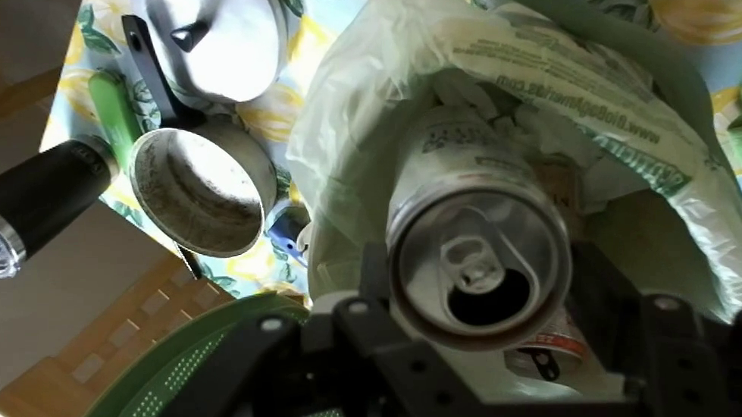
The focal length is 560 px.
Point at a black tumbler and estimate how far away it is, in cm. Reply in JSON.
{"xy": [29, 203], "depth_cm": 58.8}
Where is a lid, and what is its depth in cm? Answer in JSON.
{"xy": [211, 21], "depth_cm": 51.3}
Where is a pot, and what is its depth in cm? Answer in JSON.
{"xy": [201, 191], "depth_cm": 67.6}
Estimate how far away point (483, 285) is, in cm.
16.3
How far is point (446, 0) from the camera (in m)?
0.279
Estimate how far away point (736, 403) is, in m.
0.116
